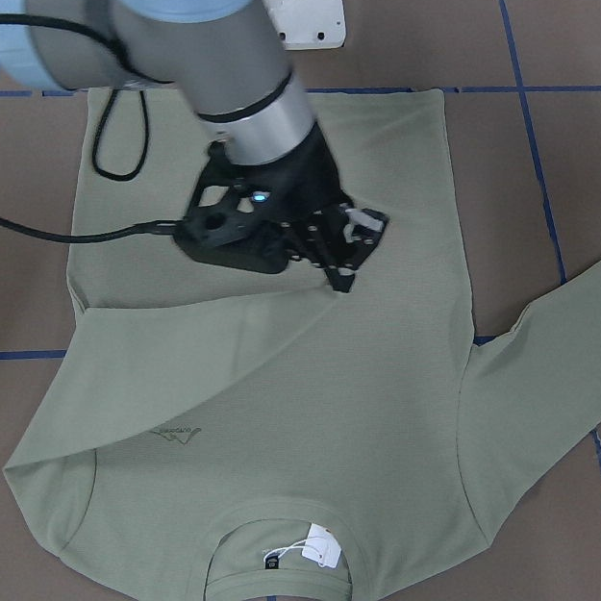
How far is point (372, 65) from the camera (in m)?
1.030
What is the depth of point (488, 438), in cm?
79.1
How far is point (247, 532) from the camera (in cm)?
74.2
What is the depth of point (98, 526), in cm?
73.3
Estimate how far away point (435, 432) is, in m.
0.797
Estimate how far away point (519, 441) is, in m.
0.796
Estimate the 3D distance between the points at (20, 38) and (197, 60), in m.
0.129
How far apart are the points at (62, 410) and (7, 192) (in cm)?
32.7
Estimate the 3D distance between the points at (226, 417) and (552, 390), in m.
0.403
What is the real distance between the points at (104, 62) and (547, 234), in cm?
69.1
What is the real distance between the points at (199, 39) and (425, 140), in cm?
64.2
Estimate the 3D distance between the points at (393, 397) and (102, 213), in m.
0.455
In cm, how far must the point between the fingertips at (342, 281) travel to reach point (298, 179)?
16.5
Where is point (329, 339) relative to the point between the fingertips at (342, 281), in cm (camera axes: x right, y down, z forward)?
-0.6, 8.1, 23.4
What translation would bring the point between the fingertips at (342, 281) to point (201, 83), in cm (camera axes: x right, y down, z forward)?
-9.5, -12.5, -20.5
